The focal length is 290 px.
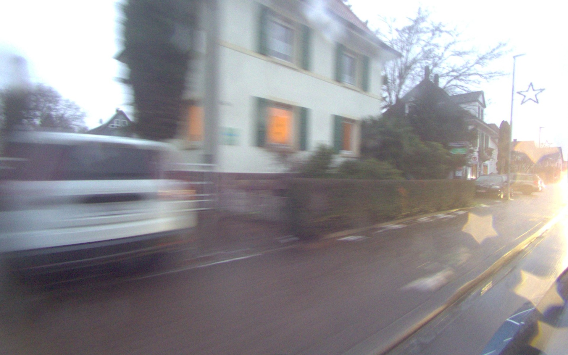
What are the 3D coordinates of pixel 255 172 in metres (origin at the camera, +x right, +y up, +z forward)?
(-0.81, 0.06, 9.44)

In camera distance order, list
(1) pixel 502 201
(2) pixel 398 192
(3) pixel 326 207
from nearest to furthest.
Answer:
(3) pixel 326 207 < (2) pixel 398 192 < (1) pixel 502 201

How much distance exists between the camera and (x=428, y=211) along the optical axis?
919 centimetres

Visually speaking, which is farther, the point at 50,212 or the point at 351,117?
the point at 351,117

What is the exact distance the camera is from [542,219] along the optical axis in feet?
30.1

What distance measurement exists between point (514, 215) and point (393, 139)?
5.12 meters

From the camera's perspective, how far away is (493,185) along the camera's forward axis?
1782cm

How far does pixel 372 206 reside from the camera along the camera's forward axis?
696 centimetres

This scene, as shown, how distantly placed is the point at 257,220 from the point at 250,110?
3570mm

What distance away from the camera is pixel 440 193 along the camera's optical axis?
9.79 meters

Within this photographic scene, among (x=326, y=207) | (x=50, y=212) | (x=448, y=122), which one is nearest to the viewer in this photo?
(x=50, y=212)

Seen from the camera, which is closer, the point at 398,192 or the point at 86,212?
the point at 86,212

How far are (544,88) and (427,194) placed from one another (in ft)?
45.3

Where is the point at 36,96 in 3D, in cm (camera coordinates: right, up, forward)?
(-1088, 333, 1309)

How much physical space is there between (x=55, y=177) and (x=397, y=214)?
7.24 meters

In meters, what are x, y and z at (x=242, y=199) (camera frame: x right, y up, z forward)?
(-1.18, -0.77, 9.11)

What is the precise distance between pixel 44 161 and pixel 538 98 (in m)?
22.0

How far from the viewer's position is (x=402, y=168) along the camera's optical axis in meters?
13.2

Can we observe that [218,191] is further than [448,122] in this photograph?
No

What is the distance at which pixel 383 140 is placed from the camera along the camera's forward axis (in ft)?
43.5

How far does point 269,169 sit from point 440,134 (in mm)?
12892

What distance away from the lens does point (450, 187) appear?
34.2 feet

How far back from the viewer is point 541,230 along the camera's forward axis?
743 centimetres
